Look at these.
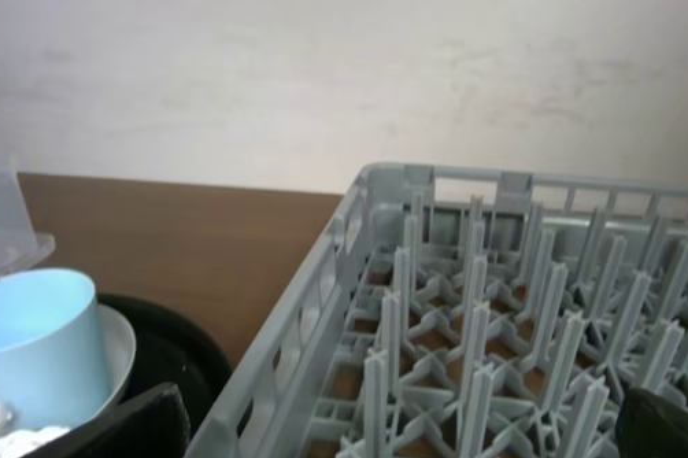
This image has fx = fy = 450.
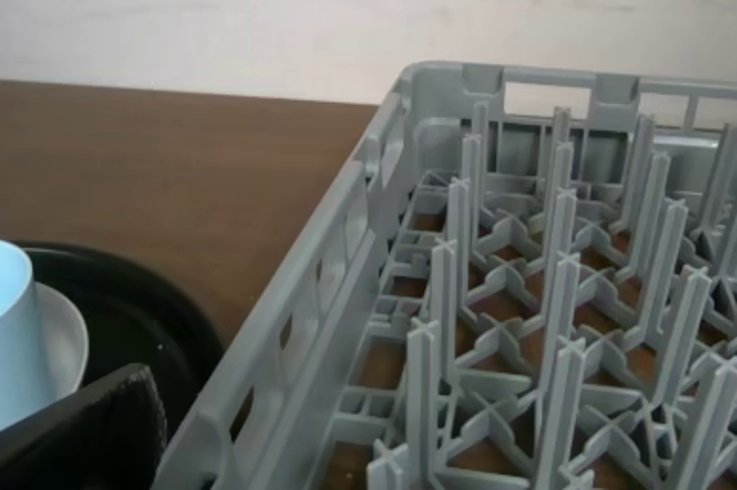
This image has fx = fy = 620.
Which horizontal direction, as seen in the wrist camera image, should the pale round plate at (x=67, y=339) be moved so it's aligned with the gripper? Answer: Right
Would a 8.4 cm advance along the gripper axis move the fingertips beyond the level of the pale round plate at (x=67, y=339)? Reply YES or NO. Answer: NO
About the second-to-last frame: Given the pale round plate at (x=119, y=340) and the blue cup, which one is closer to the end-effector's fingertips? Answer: The blue cup
